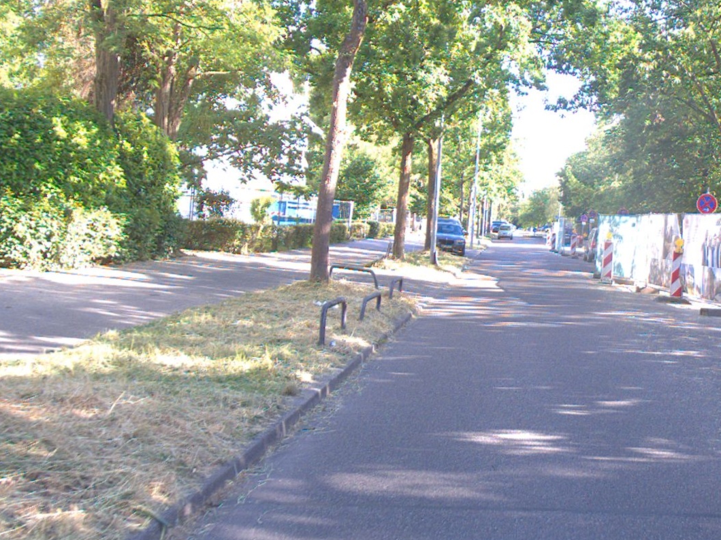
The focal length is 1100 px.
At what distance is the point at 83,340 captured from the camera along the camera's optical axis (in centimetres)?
1205

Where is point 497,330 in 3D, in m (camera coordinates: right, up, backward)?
(2.00, -0.86, -16.01)

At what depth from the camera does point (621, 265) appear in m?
33.0

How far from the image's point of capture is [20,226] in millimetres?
19258

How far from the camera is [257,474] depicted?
6.87 m

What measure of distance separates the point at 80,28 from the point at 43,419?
21893 mm

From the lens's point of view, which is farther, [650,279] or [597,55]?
[597,55]

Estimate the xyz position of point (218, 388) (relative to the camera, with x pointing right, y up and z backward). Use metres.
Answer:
(-1.09, -0.88, -8.75)

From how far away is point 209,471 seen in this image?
639 centimetres

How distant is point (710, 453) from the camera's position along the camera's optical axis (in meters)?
7.53

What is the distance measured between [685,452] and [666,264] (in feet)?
64.1

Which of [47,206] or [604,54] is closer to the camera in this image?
[47,206]

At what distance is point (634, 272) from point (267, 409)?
23.8 metres

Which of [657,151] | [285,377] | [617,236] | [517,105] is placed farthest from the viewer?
[657,151]

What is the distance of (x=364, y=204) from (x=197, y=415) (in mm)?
62135

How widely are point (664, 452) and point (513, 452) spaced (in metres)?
1.06

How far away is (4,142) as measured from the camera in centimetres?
2013

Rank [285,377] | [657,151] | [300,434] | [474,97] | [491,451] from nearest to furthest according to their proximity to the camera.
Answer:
[491,451]
[300,434]
[285,377]
[474,97]
[657,151]

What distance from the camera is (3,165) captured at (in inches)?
791

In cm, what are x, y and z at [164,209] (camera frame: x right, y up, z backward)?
(-461, 138, -2663)

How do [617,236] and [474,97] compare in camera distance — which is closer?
[617,236]

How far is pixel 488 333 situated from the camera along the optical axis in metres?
15.8

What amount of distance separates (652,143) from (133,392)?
41805 mm
